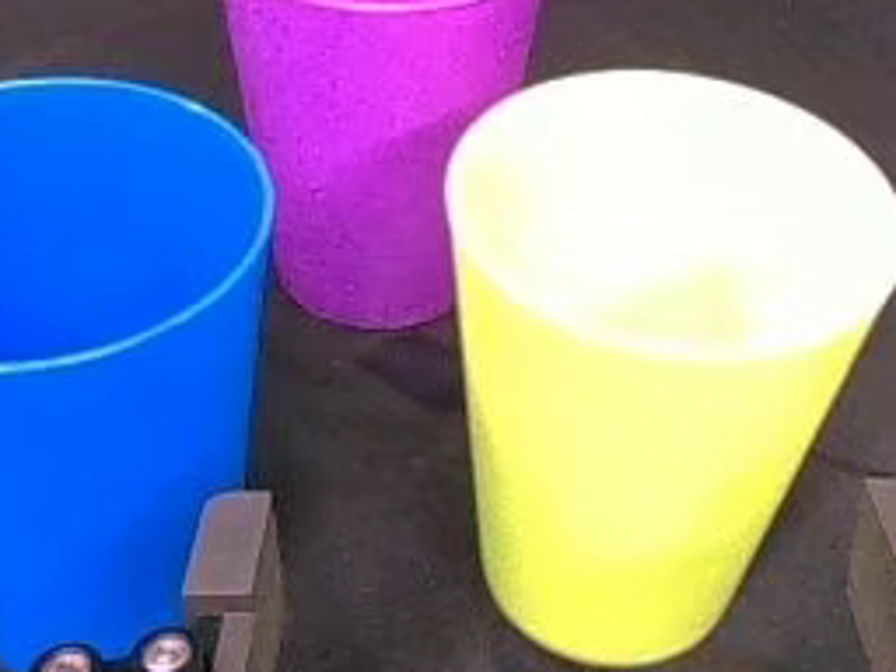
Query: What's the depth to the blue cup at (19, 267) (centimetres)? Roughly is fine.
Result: ~22 centimetres.
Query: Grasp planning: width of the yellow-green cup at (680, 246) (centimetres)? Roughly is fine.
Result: ~5 centimetres.
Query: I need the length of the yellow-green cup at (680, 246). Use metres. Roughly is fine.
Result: ~0.09 metres.
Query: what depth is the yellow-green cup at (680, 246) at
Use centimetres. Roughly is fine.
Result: ~23 centimetres.
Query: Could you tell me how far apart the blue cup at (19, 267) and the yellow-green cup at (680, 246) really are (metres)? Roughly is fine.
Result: ~0.11 metres.
